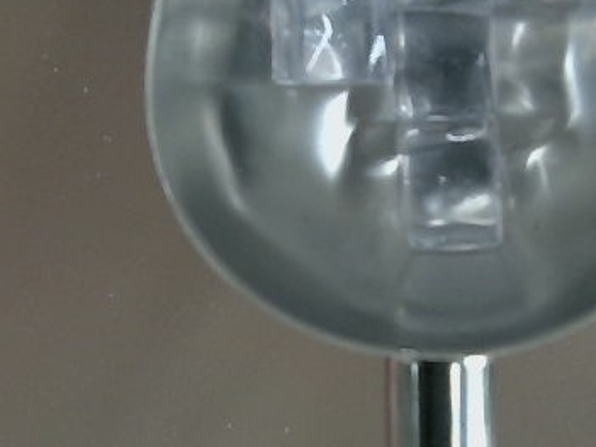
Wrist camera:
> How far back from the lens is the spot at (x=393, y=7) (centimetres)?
roughly 9.9 cm
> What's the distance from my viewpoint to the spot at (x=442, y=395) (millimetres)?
roughly 78 mm
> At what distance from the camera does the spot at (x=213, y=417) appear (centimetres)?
roughly 31.8 cm
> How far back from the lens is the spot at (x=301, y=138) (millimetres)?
roughly 107 mm
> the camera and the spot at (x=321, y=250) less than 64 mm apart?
no
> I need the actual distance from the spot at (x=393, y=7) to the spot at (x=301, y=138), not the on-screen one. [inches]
roughly 0.8 in
